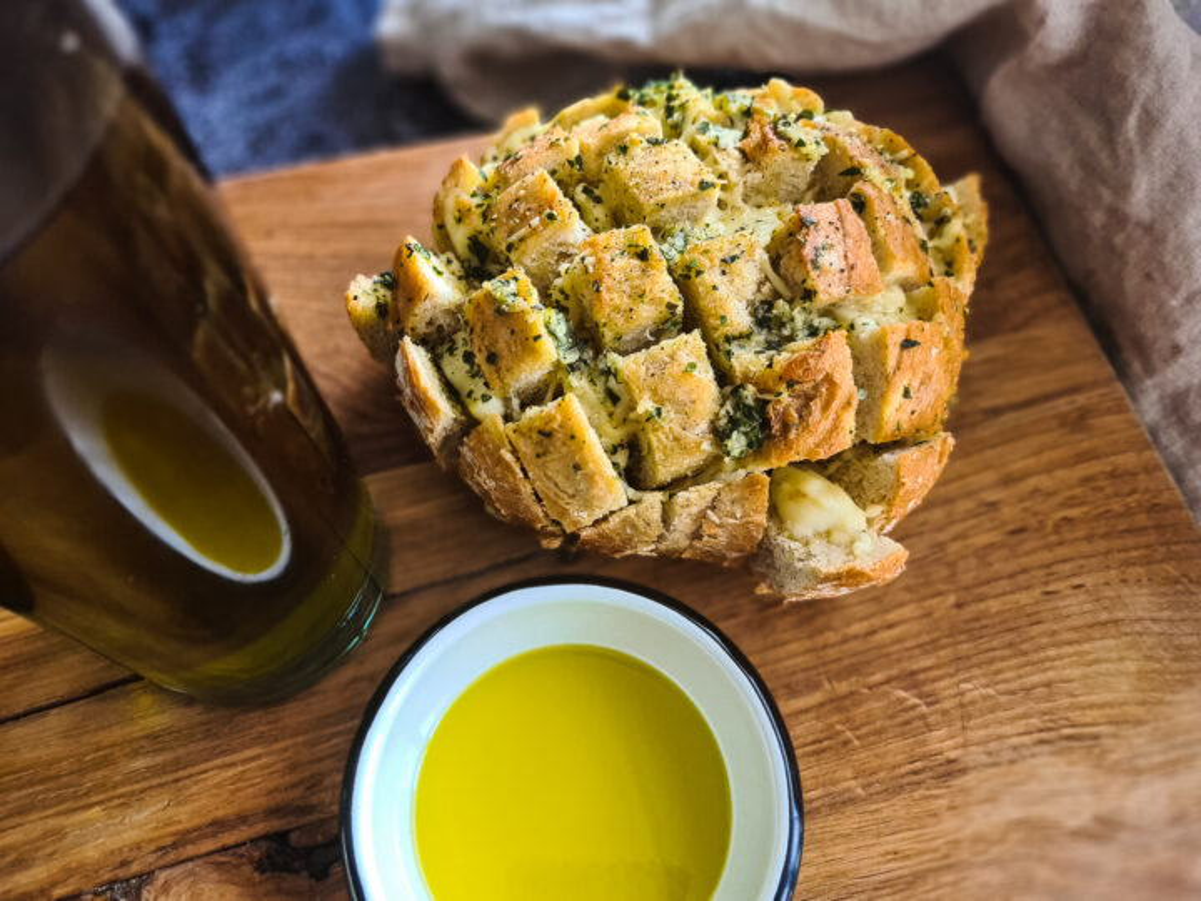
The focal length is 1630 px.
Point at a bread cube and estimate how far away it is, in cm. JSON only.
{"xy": [671, 407], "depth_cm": 37.9}
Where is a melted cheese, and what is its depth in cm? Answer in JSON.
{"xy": [816, 508], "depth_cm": 39.4}
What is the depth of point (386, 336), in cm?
41.3
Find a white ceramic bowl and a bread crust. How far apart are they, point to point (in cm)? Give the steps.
White ceramic bowl: pixel (549, 626), depth ≈ 40.5 cm
Bread crust: pixel (691, 331), depth ≈ 39.2 cm
Gap in the image plane ≈ 8.0 cm
Depth gap = 40.5 - 39.2 = 1.3 cm
Straight-line distance = sqrt(gap in the image plane^2 + depth gap^2) = sqrt(8.0^2 + 1.3^2) = 8.1 cm
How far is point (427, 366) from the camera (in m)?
0.394
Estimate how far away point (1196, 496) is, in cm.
44.6
